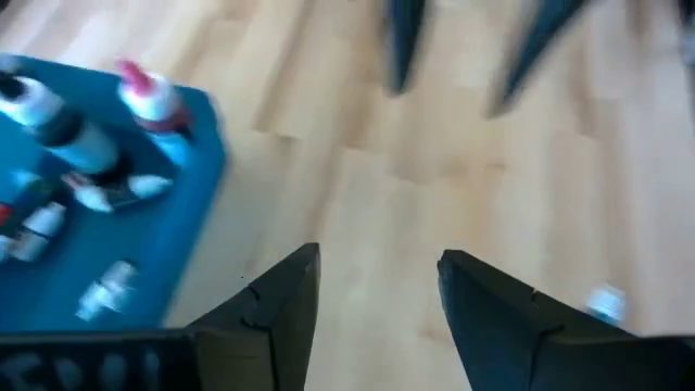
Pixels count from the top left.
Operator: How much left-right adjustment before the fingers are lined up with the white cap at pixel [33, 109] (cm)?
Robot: For the fingers to line up with the white cap at pixel [33, 109], the hand should shift 20.7 cm to the left.
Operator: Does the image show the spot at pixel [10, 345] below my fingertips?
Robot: Yes.
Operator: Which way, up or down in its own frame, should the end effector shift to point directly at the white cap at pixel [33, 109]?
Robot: In gripper coordinates, the vertical direction toward the white cap at pixel [33, 109] is up.
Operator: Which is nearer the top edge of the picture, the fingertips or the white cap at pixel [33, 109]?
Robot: The white cap at pixel [33, 109] is nearer the top of the picture than the fingertips.
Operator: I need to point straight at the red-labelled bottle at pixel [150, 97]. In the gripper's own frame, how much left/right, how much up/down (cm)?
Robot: In the gripper's own frame, pointing the fingers straight at the red-labelled bottle at pixel [150, 97] calls for a shift of 13.2 cm to the left and 4.1 cm up.
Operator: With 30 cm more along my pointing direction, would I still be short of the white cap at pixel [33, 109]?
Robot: No
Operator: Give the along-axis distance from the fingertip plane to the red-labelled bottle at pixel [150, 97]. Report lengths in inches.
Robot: Depth-wise, along the approach, the red-labelled bottle at pixel [150, 97] lies in front of the fingers by 4.8 in.
